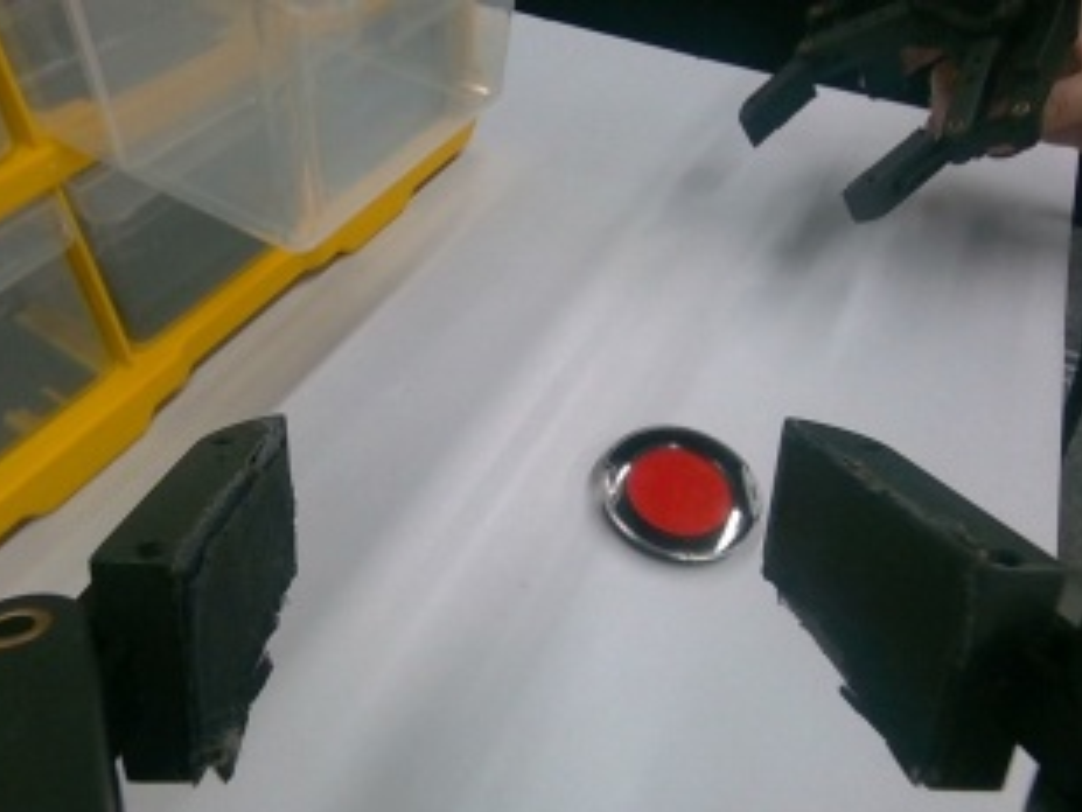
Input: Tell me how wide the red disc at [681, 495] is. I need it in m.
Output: 0.040 m
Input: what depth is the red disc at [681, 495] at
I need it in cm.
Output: 29.6 cm
